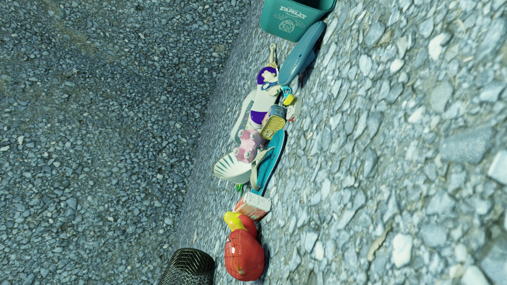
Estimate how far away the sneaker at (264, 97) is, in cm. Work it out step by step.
Edges: (271, 66), (258, 129)
Actual size across the line of sight ≈ 22.5 cm
Size in the image = √((271 - 258)² + (129 - 66)²) = 64 px
Focal length ≈ 360 px
Distance = focal length × actual size / size in the image = 360 × 22.5 / 64 = 126.6 cm
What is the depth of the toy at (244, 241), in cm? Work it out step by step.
Edges: (243, 214), (244, 281)
Actual size across the line of sight ≈ 17.0 cm
Size in the image = √((244 - 243)² + (281 - 214)²) = 67 px
Distance = focal length × actual size / size in the image = 360 × 17.0 / 67 = 91.3 cm
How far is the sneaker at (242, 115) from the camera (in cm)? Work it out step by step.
Edges: (254, 88), (235, 141)
Actual size across the line of sight ≈ 22.4 cm
Size in the image = √((254 - 235)² + (141 - 88)²) = 56 px
Distance = focal length × actual size / size in the image = 360 × 22.4 / 56 = 144.0 cm
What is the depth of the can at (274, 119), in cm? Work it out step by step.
Edges: (283, 106), (263, 138)
Actual size across the line of sight ≈ 11.5 cm
Size in the image = √((283 - 263)² + (138 - 106)²) = 38 px
Distance = focal length × actual size / size in the image = 360 × 11.5 / 38 = 108.9 cm
